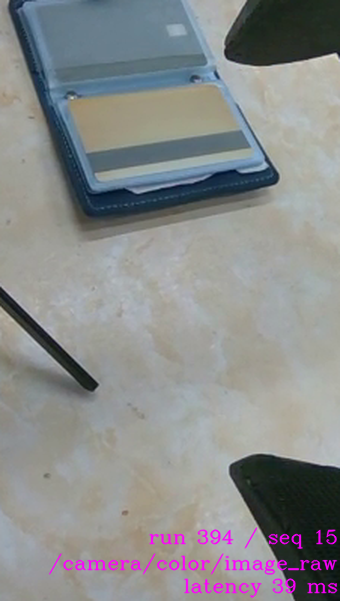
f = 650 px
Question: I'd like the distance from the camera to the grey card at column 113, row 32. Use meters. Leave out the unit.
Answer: 0.351

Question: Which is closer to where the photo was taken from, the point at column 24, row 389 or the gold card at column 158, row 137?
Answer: point at column 24, row 389

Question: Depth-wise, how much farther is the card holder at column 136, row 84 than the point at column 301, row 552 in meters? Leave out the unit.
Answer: 0.235

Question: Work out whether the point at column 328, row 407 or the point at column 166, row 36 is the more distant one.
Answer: point at column 166, row 36

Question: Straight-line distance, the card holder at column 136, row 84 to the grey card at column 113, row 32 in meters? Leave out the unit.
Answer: 0.039

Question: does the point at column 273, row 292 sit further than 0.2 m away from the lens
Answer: yes

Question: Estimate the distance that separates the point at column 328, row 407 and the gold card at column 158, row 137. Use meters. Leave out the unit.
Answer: 0.154

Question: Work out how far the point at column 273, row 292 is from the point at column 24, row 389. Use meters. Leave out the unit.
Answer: 0.126

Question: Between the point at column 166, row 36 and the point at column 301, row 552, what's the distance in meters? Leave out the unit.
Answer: 0.318

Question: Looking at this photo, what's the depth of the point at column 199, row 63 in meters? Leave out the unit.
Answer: 0.354

